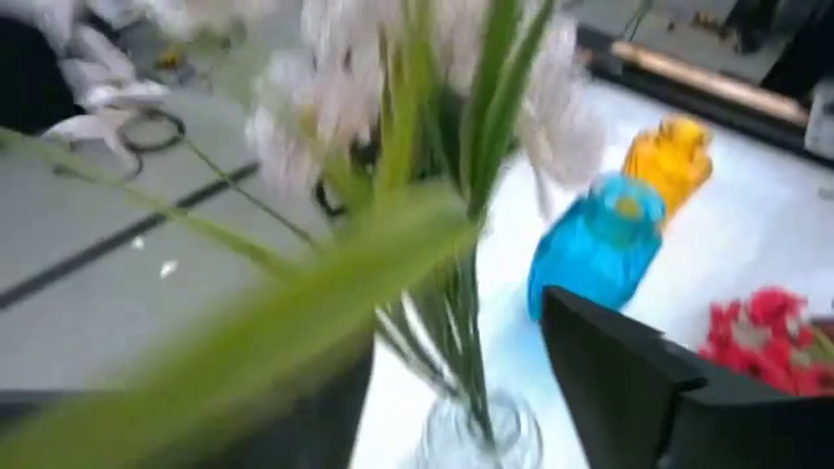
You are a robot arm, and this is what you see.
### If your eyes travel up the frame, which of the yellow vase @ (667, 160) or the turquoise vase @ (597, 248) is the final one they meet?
the yellow vase

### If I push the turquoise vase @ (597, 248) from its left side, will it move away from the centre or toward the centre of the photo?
away from the centre

